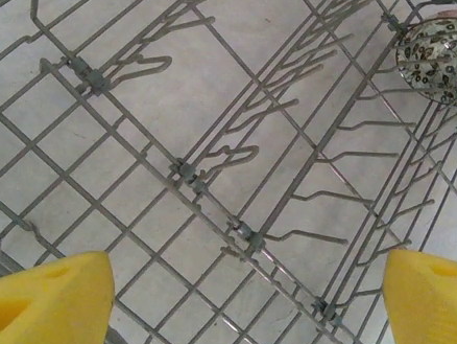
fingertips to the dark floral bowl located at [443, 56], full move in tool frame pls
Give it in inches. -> 8.4 in to the right; 2.4 in down; 13.8 in forward
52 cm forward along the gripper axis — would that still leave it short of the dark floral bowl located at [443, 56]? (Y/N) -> N
